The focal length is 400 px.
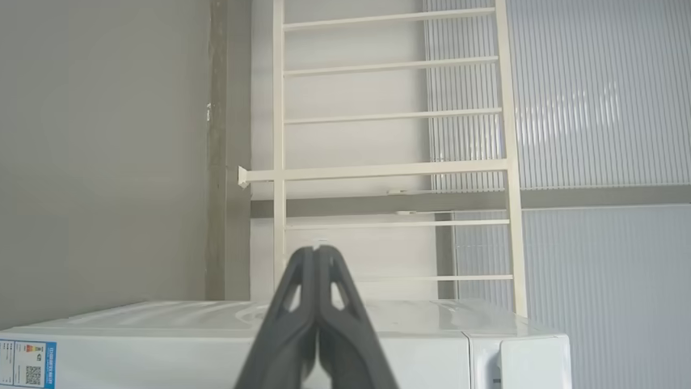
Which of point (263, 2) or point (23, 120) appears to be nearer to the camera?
point (23, 120)

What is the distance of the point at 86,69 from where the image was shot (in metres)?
0.732

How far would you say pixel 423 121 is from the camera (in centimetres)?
118.9

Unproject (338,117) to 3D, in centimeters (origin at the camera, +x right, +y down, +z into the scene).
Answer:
(-2.2, -23.6, 122.2)

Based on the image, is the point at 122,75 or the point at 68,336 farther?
the point at 122,75

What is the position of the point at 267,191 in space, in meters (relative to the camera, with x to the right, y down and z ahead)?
(-0.240, -0.008, 1.212)

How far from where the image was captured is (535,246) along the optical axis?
1.190m

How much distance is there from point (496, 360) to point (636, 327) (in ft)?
3.251

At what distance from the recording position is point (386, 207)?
3.971 feet

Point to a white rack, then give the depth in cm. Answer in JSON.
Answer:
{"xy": [388, 107], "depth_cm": 120.4}

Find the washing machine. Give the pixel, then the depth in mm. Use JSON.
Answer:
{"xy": [230, 344], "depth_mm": 485}

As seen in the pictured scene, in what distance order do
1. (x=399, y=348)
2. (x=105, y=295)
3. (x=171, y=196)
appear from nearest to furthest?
(x=399, y=348)
(x=105, y=295)
(x=171, y=196)

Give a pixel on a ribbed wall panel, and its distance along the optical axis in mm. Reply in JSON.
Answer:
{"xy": [683, 65], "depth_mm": 1161}

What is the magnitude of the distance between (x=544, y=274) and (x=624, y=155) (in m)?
0.419

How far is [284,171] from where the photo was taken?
3.963 ft

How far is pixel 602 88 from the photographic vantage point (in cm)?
118.5

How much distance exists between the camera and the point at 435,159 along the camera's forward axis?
46.48 inches

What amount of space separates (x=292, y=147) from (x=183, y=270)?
488 mm

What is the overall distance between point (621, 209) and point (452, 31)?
28.26 inches

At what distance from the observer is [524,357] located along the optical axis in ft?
1.472
